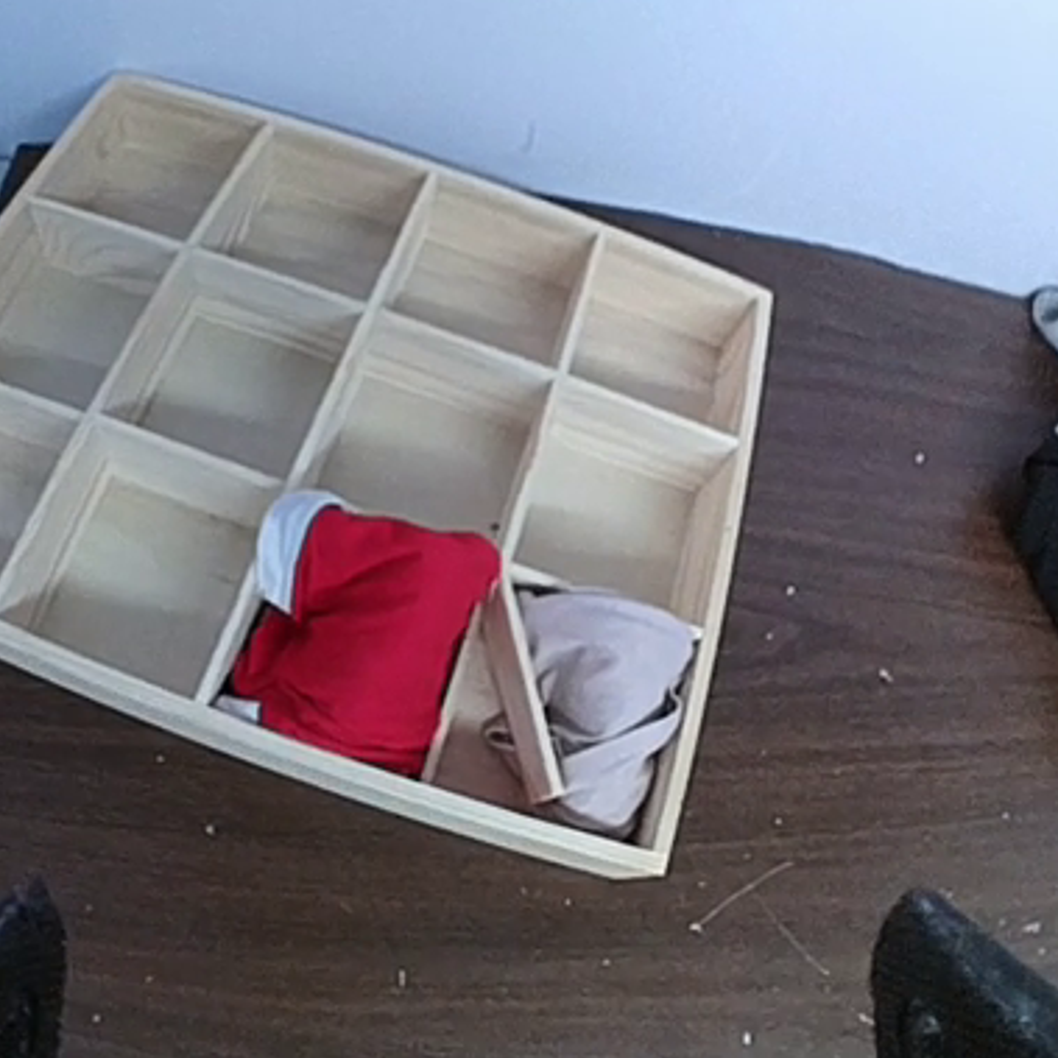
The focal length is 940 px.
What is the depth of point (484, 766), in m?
0.353
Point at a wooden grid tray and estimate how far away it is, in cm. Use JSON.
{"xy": [227, 308], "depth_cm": 39.8}
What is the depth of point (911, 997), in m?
0.081
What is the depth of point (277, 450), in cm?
38.9
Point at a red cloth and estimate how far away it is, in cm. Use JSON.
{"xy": [347, 671], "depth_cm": 30.6}
